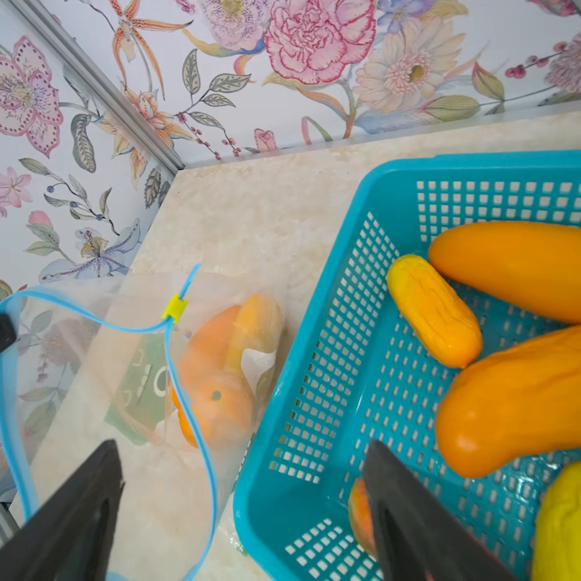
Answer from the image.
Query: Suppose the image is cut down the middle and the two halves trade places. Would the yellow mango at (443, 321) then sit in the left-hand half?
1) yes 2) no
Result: 1
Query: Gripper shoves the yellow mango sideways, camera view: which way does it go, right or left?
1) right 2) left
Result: 1
